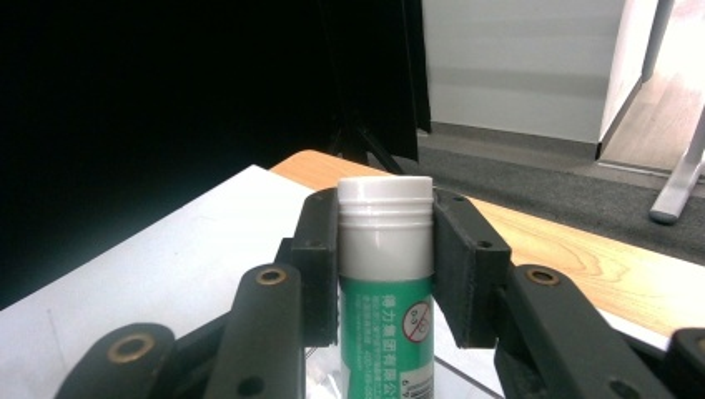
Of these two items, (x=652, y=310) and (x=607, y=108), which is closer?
(x=652, y=310)

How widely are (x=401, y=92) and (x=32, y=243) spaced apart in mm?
1161

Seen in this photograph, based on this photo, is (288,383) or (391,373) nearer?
(288,383)

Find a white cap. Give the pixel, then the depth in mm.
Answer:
[384,275], 88 mm

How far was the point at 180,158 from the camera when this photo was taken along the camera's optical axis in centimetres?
91.5

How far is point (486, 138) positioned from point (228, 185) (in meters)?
1.456

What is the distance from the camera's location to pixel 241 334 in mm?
56

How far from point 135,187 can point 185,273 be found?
0.583 m

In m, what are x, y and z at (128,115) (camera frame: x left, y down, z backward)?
(0.494, -0.185, -0.795)

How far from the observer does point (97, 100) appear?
743 mm

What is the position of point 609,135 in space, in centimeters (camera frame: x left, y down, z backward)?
(-108.1, -26.7, -150.6)

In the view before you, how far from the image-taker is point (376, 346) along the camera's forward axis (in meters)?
0.089

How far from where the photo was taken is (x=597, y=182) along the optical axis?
52.95 inches

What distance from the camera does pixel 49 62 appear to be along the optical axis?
0.668 m

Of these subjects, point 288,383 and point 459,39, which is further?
point 459,39

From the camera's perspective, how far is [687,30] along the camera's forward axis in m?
2.346

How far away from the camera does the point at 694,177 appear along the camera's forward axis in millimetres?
1193

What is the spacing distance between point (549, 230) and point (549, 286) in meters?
0.323
